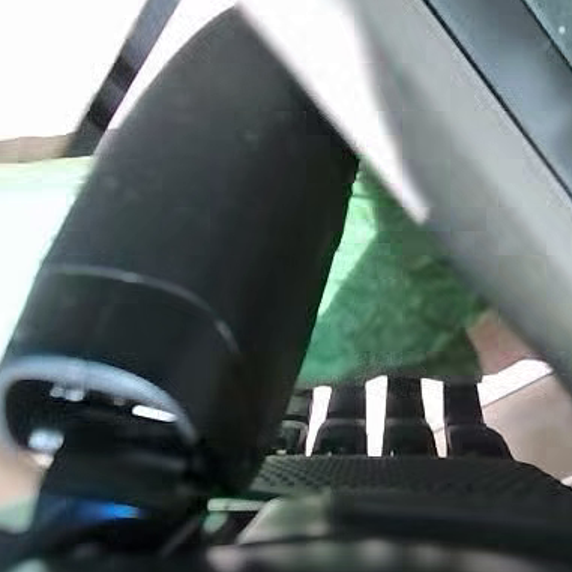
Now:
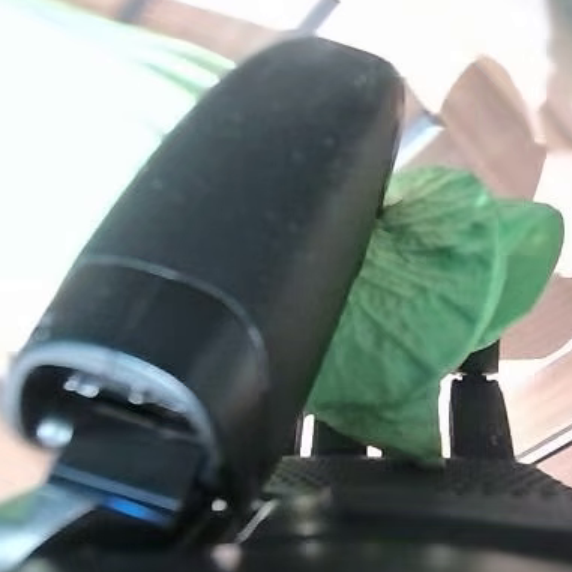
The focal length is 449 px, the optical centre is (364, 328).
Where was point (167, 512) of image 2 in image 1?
on the gripper
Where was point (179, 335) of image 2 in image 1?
on the gripper
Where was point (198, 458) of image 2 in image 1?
on the gripper
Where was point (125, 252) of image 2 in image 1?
on the gripper
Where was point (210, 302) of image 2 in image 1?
on the gripper
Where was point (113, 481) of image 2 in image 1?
on the gripper
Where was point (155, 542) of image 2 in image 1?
on the gripper
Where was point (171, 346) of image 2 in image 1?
on the gripper
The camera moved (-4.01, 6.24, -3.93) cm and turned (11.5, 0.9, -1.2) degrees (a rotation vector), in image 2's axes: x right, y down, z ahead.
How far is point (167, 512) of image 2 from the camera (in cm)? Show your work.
In image 1: it moves with the camera, so can't triangulate
Depth by eye ≈ 5.0 cm
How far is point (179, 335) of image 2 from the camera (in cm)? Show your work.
In image 1: it moves with the camera, so can't triangulate
Depth by eye ≈ 5.2 cm
